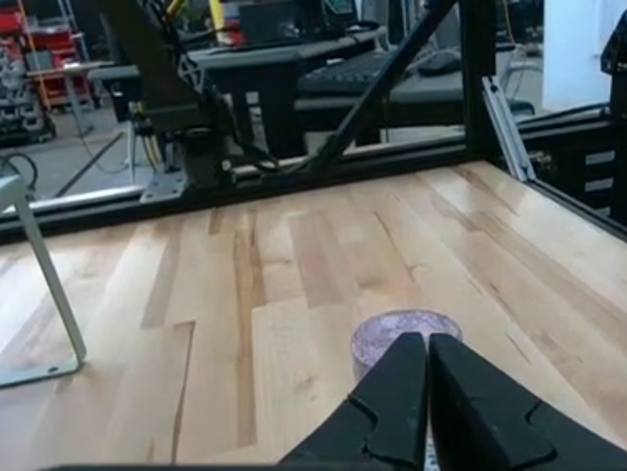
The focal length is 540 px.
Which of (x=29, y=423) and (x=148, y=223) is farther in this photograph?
(x=148, y=223)

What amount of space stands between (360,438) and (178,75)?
0.590 metres

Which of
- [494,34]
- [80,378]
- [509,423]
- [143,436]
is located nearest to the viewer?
[509,423]

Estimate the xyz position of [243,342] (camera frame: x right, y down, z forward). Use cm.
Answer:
(-4.9, 7.7, 39.2)

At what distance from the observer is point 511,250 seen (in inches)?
17.87

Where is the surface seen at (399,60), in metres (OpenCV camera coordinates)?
(0.107, -0.212, 0.657)

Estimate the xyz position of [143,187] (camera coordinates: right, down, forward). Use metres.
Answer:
(-0.220, -0.062, 0.743)

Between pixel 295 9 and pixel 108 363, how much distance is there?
0.935m

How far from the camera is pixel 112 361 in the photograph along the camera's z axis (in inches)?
15.60

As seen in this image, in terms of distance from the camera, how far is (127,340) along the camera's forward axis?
423mm

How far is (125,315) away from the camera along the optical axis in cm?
46.3

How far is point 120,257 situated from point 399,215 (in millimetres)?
296

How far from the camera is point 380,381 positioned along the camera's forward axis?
7.9 centimetres

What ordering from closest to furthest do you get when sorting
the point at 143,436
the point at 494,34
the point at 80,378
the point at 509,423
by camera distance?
the point at 509,423 → the point at 143,436 → the point at 80,378 → the point at 494,34

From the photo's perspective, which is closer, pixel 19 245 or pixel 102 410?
pixel 102 410

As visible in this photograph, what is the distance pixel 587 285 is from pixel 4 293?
52.5 centimetres

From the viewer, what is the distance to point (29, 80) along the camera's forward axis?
160.30 inches

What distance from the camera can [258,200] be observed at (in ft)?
2.281

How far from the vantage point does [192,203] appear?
27.49 inches

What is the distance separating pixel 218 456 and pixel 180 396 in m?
0.066

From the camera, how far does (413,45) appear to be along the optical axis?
2.140ft

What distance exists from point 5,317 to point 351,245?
31.1cm

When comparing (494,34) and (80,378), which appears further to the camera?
(494,34)
